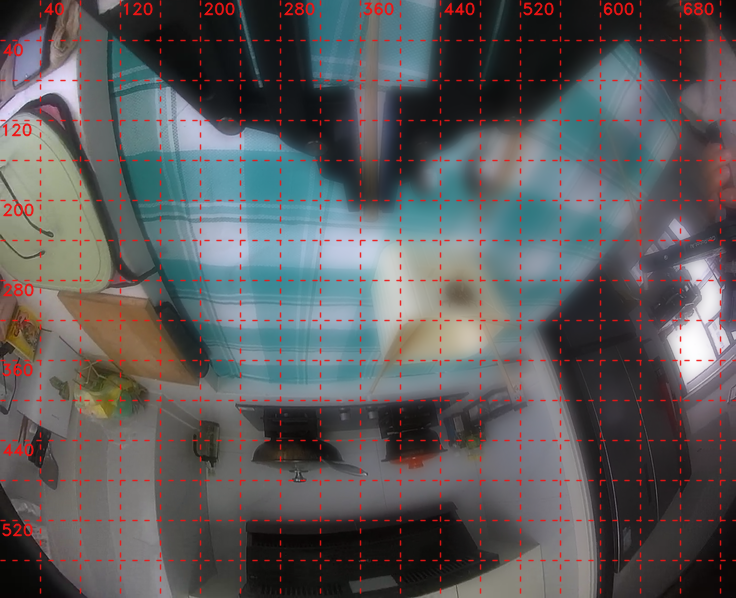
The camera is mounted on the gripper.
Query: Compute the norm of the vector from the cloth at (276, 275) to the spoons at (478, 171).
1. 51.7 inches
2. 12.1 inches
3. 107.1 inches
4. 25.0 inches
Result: 2.
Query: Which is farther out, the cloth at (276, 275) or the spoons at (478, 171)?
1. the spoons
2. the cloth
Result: 2.
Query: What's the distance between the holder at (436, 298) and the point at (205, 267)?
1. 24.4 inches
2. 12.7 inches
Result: 2.
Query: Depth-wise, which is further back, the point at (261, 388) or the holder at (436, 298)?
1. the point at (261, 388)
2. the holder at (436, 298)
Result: 1.
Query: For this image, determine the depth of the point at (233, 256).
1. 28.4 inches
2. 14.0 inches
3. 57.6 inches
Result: 2.
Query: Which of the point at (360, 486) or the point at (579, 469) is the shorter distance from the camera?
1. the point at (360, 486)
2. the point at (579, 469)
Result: 2.
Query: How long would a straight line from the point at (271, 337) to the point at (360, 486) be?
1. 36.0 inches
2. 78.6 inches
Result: 1.
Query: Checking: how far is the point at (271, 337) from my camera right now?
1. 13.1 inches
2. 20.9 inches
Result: 2.
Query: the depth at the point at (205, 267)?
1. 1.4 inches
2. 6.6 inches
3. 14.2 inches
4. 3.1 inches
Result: 3.
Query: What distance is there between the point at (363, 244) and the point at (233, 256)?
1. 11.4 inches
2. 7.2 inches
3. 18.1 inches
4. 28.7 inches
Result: 2.
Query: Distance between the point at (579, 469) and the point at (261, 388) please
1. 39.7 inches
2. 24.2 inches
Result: 1.
